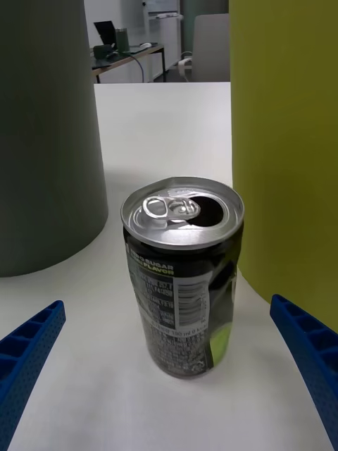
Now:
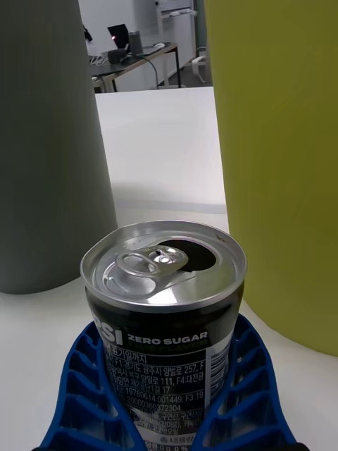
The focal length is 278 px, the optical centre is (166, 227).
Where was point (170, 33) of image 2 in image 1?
[157, 34]
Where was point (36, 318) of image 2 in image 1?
[22, 302]
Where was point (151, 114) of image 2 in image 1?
[141, 105]
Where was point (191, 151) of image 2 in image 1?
[184, 140]
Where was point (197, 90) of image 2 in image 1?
[187, 85]
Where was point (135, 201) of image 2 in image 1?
[128, 186]
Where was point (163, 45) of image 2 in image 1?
[149, 45]
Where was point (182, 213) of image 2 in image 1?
hidden
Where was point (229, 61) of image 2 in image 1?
out of view
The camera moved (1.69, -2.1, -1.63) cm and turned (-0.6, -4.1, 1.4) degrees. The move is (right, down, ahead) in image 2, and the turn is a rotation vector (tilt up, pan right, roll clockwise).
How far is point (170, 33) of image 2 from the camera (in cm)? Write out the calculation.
Same point in image 1: (157, 34)
Lens distortion: too large to triangulate
Depth ≈ 377.4 cm
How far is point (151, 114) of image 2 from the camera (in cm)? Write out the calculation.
Same point in image 1: (141, 105)
Lens distortion: small
Without the rotation = (141, 105) rotated by (0.6, 4.1, -1.4) degrees = (158, 102)
Parallax in y = 102 − 114 = -12 px
Pixels from centre = 102 − 227 = -125 px
Depth = (focal length × move down − pixels from centre × move ahead) / parallax = (278 × (-2.1) − (-125) × (-1.63)) / (-12) = (-583.8 − 203.75) / (-12) = -787.55 / (-12) = 65.6 cm
